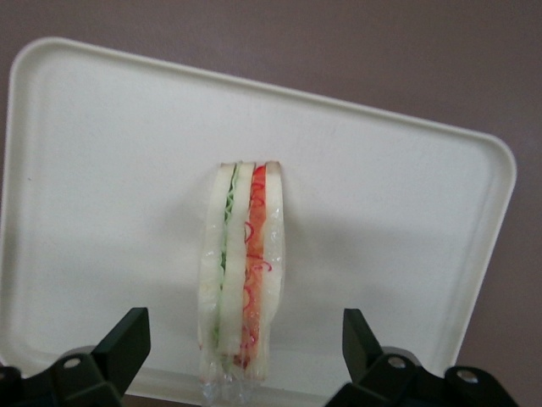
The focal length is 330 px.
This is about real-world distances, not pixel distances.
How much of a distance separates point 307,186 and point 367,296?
10.6 cm

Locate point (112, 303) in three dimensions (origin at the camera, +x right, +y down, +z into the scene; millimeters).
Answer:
(-133, 78, 269)

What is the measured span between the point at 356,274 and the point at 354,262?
1.0cm

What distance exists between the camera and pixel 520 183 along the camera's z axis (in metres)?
0.263

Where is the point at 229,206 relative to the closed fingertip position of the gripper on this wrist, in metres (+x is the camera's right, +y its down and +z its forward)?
(-0.018, -0.053, 0.064)

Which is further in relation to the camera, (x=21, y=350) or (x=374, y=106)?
(x=21, y=350)

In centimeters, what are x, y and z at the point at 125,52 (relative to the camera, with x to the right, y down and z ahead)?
(-10.8, -11.4, 23.8)

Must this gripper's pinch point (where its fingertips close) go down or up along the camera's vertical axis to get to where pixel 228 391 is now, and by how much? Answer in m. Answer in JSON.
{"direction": "down", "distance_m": 0.075}

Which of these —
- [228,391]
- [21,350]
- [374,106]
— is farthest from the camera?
[21,350]

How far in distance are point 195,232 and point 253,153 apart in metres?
0.077

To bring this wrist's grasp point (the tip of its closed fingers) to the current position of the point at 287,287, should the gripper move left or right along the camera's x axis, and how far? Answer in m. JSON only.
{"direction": "right", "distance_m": 0.024}

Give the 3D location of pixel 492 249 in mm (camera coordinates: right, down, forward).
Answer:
(177, 34, 264)

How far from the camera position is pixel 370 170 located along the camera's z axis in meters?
0.256

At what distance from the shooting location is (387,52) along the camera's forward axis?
243 millimetres

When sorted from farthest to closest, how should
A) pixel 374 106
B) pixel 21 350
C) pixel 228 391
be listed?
pixel 21 350 > pixel 374 106 > pixel 228 391

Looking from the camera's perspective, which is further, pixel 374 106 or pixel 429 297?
pixel 429 297

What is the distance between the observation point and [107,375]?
0.370 feet

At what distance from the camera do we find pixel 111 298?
268 mm

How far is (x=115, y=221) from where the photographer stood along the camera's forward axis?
0.845 feet

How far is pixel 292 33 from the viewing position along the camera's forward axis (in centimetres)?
23.8

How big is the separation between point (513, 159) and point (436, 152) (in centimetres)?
5.9

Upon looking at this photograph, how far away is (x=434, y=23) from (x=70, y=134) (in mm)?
283

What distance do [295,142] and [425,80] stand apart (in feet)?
0.355

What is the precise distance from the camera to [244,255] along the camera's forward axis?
21.7 centimetres

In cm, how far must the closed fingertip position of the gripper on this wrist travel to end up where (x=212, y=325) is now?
6.5

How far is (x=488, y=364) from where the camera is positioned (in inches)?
11.42

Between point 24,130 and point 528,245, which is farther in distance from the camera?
point 528,245
